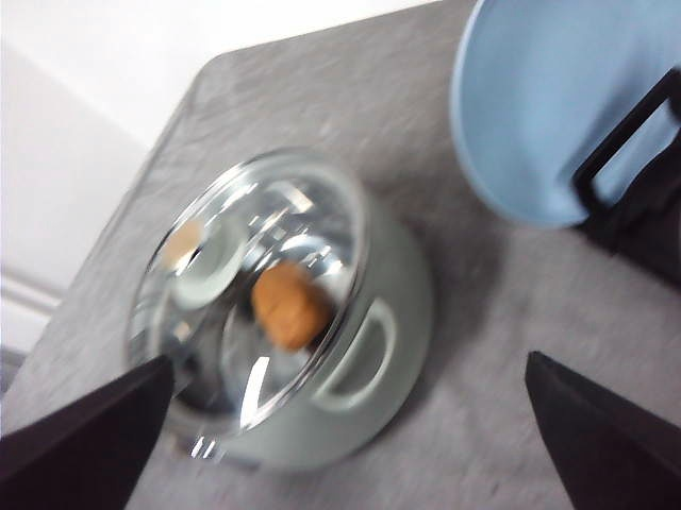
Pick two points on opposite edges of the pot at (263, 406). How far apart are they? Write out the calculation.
Actual span ≈ 22.7 cm
Edge pixels: (168, 431), (389, 215)
Span in the image = √((389 - 168)² + (431 - 215)²) = 309 px
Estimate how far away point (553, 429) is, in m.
0.099
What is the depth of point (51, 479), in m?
0.073
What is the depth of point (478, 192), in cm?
46.0
